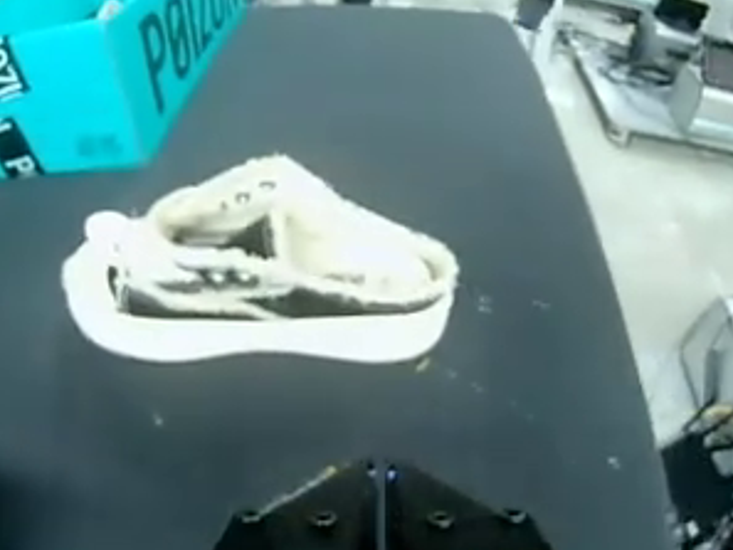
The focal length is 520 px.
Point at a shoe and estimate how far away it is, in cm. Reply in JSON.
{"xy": [159, 284], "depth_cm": 28.7}
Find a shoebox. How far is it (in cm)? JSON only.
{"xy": [72, 70], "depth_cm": 36.7}
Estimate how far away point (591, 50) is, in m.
2.10
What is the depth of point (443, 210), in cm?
42.3
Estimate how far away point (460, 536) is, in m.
0.08
